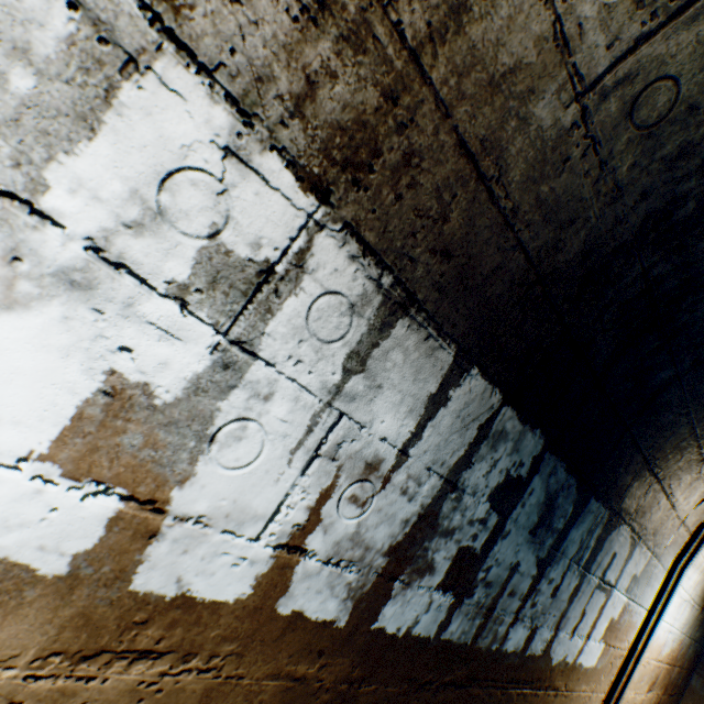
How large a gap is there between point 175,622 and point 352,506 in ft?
1.45

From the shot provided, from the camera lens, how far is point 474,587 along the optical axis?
1317mm

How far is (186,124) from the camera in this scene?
56 cm

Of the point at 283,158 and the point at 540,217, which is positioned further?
the point at 540,217

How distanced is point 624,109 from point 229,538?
1428 mm

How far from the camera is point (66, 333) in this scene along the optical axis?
0.54 meters

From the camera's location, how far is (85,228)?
523 mm

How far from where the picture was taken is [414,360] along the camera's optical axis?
914mm

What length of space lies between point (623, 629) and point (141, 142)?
146 inches

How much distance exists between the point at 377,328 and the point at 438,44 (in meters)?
0.59

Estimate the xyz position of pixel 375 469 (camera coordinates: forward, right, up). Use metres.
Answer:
(0.93, 0.06, -0.31)

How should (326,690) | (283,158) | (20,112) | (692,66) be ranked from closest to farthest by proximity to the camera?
(20,112) → (283,158) → (692,66) → (326,690)

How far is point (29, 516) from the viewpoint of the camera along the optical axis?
566 mm

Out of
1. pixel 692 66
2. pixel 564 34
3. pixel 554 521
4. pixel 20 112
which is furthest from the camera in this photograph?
pixel 554 521

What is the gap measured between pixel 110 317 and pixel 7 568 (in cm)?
44

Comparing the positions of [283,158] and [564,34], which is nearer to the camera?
[283,158]

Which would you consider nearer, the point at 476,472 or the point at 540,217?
the point at 540,217

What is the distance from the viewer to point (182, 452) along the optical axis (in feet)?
2.19

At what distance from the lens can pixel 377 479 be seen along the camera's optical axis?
0.94 metres

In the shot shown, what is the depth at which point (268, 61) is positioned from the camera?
60 cm

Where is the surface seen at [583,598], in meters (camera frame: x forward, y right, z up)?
(1.93, 1.27, -1.35)

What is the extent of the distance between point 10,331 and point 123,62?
0.42 m

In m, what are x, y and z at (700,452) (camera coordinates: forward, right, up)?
(2.12, 2.10, -0.61)
